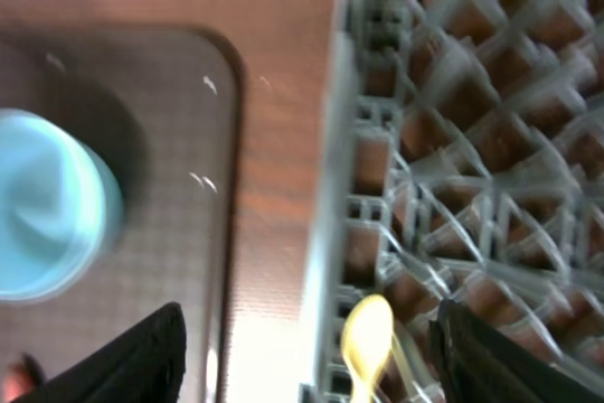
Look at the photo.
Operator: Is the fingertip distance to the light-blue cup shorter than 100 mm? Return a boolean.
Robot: False
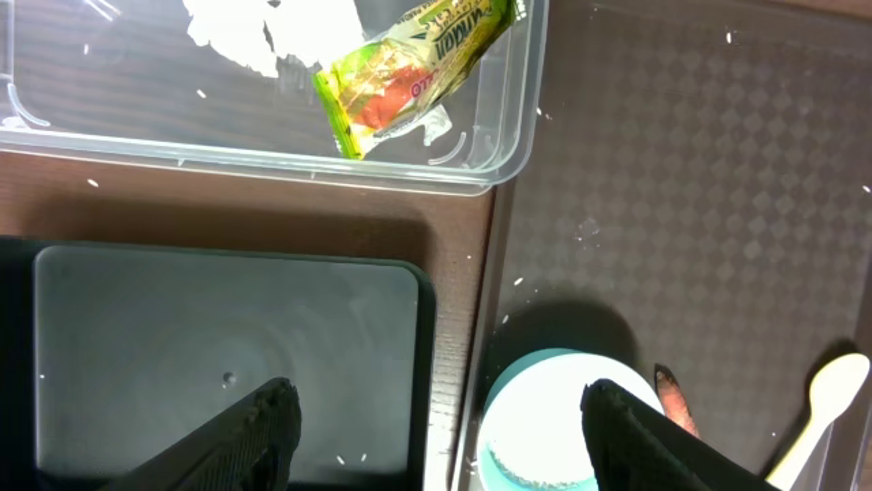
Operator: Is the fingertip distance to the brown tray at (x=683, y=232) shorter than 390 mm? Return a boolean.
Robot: True
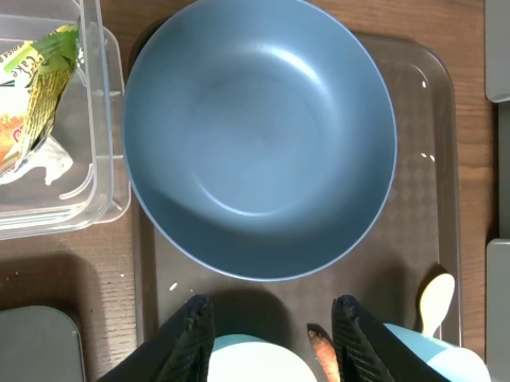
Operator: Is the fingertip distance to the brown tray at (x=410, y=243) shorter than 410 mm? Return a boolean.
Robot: True
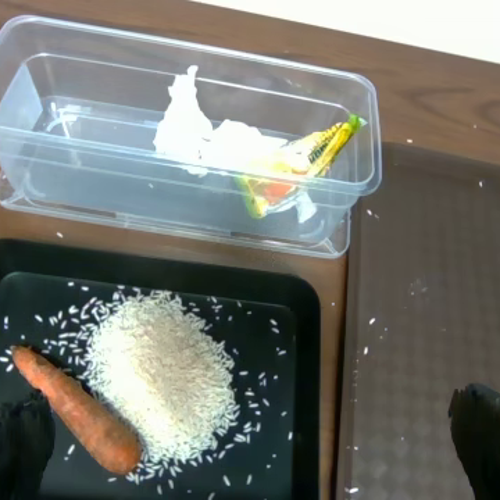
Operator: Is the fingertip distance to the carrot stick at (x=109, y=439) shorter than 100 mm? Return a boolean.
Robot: False
